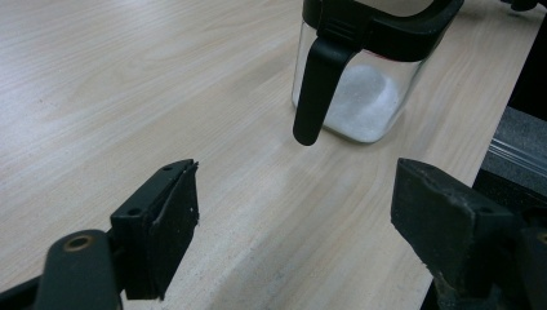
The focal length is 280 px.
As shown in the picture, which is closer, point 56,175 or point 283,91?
point 56,175

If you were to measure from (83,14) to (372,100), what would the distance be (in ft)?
0.98

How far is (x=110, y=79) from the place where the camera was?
8.67 inches

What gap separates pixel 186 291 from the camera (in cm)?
13.0

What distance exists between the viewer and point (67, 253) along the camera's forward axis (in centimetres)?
6.0

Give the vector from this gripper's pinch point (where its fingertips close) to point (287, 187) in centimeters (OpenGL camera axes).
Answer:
(-0.2, -1.2, -5.5)

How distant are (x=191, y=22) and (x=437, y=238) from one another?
29.1 cm

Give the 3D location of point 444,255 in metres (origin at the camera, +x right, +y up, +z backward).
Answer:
(0.046, -0.027, -0.074)

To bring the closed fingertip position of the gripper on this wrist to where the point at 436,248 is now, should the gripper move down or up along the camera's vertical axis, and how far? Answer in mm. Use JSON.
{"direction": "down", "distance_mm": 18}

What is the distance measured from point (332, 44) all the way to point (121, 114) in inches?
6.00

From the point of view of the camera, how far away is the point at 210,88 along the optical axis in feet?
0.72

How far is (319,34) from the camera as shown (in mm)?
131

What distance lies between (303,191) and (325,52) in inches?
3.13

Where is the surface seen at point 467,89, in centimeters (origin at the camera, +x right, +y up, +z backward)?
(17.0, 5.7, -24.3)

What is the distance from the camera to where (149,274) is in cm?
6.7

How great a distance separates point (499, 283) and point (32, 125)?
25.0cm

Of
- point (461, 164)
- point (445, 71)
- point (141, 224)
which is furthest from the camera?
point (445, 71)

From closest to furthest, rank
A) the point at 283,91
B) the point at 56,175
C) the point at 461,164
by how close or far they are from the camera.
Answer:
1. the point at 56,175
2. the point at 461,164
3. the point at 283,91

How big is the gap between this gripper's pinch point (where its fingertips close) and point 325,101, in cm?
4.6

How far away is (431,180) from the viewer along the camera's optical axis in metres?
0.08

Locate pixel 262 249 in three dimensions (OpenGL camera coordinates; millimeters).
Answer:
(-6, -49, -144)

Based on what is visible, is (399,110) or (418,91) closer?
(399,110)

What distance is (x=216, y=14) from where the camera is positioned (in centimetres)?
29.8

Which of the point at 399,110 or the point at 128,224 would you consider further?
the point at 399,110

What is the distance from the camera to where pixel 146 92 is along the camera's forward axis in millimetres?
214

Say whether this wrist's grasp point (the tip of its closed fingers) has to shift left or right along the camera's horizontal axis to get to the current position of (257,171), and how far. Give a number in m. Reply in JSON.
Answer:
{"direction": "left", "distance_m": 0.020}

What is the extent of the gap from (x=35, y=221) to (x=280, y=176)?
0.439 feet
